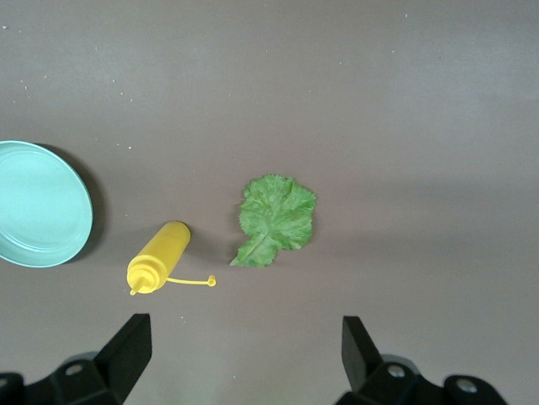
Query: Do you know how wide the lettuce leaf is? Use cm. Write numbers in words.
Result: Eleven centimetres.
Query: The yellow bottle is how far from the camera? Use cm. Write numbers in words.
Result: Thirty-nine centimetres.
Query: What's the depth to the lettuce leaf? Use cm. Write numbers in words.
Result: Fifty centimetres.
